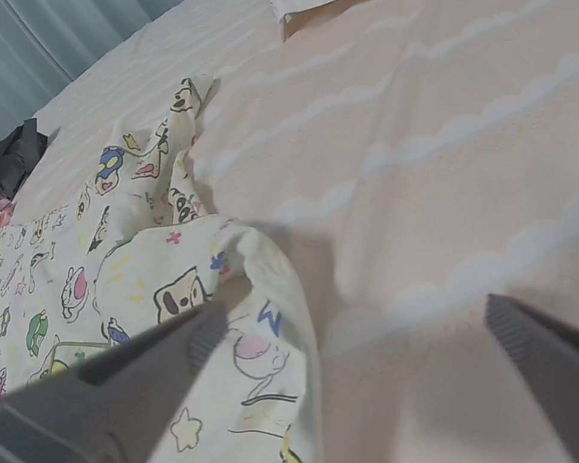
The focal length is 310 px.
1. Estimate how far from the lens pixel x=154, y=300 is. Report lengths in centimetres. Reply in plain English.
Measured from the camera, pixel x=154, y=300 is 15.5 cm away.
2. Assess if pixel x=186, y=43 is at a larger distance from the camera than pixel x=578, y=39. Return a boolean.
true
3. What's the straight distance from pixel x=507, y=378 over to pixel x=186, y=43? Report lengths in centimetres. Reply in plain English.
As the crow flies, pixel x=507, y=378 to pixel x=186, y=43 is 60.1 cm.
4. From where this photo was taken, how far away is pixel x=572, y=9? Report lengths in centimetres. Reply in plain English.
The camera sees pixel x=572, y=9 at a depth of 12.5 cm.
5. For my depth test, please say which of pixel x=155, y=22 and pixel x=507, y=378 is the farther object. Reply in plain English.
Of pixel x=155, y=22 and pixel x=507, y=378, the one with the larger depth is pixel x=155, y=22.
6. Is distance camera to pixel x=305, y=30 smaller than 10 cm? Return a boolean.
false
